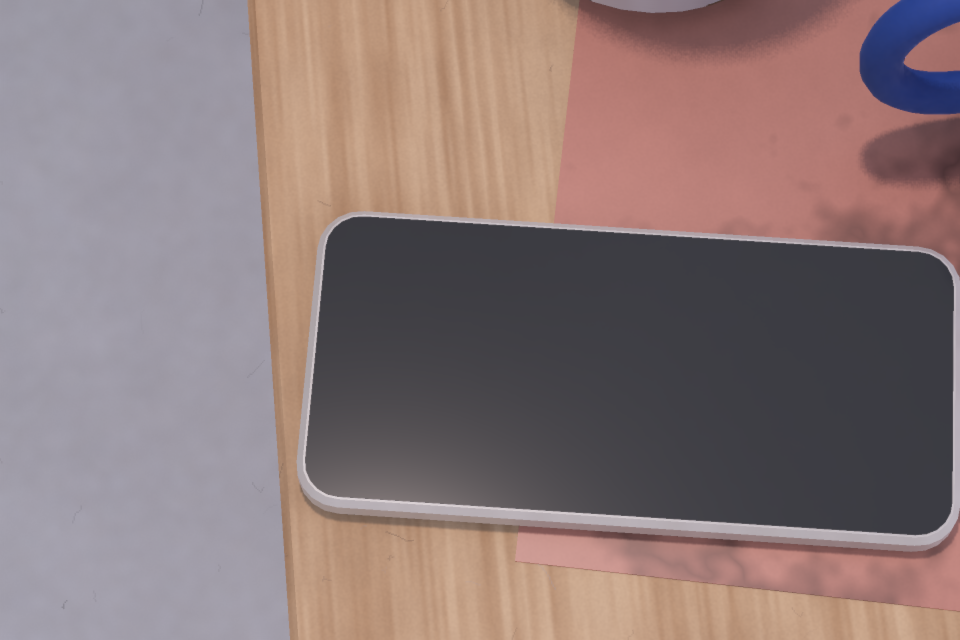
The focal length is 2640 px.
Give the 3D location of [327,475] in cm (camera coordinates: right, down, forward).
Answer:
(-3.4, 3.5, 59.4)

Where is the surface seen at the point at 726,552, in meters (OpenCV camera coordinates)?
(0.056, 0.053, 0.596)

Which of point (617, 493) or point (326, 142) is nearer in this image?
point (617, 493)

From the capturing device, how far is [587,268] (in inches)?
24.06

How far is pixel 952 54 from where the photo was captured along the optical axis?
0.640m

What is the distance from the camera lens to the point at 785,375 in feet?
1.975

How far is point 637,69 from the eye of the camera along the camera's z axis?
63.8cm

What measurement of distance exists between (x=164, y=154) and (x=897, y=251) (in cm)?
83.7

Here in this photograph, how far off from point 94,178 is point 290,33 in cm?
77.2

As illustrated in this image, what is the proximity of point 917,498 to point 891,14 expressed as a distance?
109 mm

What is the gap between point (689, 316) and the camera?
23.90 inches

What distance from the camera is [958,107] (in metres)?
0.610

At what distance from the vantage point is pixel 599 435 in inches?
23.50

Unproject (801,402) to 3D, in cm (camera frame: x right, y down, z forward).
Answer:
(7.3, 1.9, 60.0)

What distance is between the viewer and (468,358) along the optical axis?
60.3 centimetres

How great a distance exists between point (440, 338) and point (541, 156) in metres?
0.056

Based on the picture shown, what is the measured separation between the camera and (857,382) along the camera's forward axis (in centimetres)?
60.1

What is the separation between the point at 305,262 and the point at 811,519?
0.436ft

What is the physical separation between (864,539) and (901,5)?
4.68 inches
